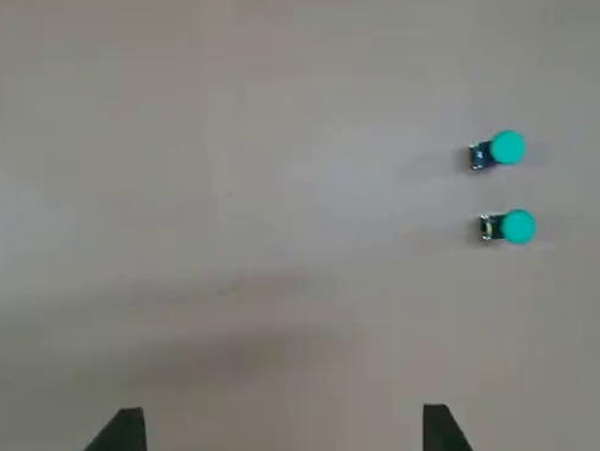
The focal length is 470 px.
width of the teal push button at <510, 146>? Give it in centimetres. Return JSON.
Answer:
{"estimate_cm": 4.0}
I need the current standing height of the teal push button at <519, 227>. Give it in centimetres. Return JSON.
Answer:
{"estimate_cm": 7.3}
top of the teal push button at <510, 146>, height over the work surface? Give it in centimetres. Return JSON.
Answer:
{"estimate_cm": 7.6}
